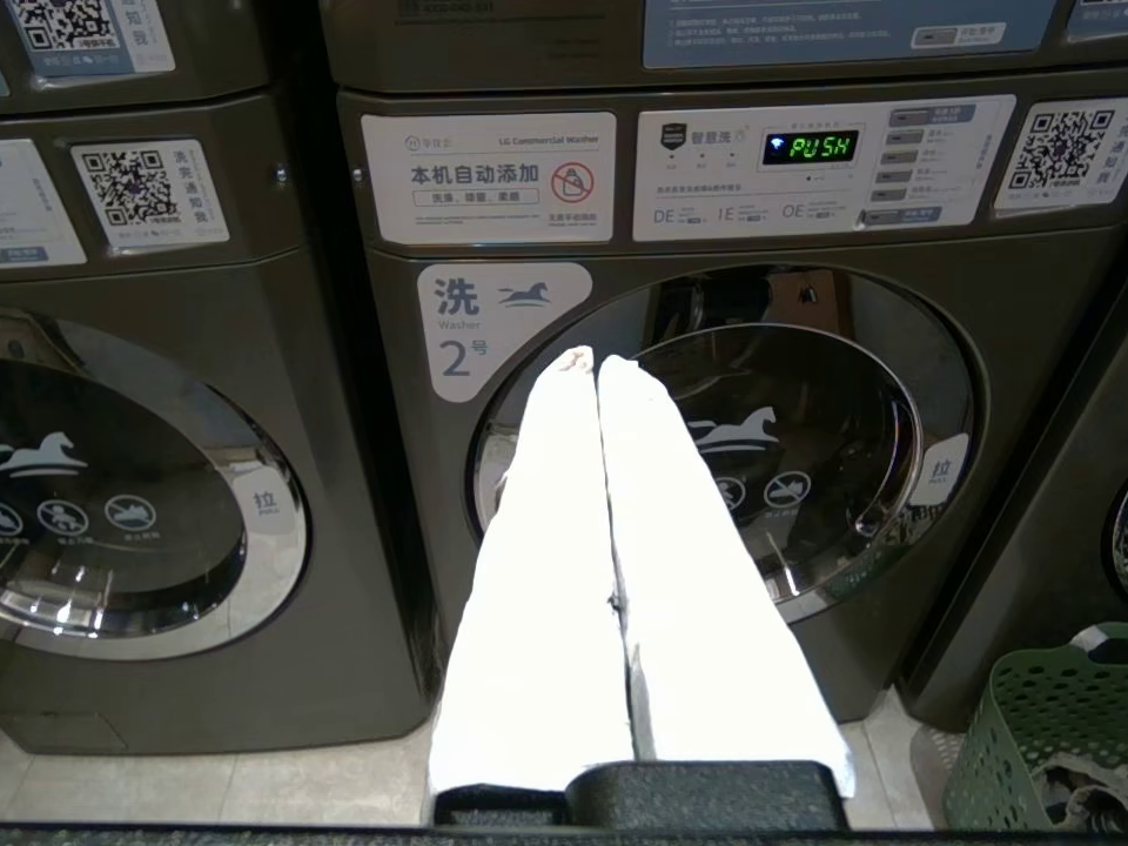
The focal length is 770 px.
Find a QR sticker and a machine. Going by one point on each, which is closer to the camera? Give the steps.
QR sticker: pixel (150, 186), depth: about 61.1 cm
Machine: pixel (1127, 536), depth: about 88.1 cm
Comparison: 61.1 < 88.1
Closer: QR sticker
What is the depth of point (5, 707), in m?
1.15
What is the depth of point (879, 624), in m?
1.04
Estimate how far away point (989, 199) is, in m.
0.62
